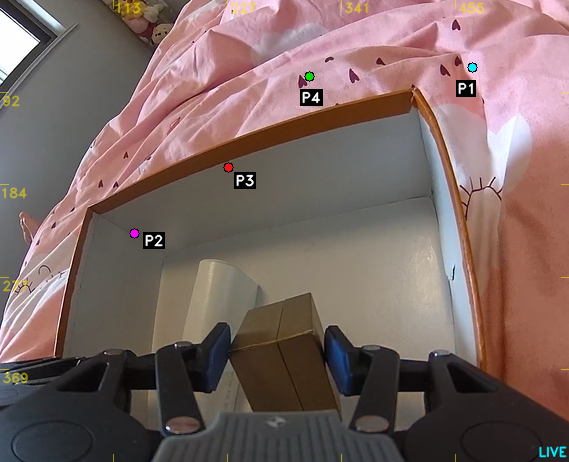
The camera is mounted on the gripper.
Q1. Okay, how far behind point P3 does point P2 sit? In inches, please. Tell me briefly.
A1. Around 3.5 in, I think.

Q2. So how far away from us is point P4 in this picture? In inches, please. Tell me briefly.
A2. About 12.4 in.

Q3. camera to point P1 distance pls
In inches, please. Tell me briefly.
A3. About 9.3 in from the camera.

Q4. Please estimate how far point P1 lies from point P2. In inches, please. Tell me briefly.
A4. The distance is about 15.0 in.

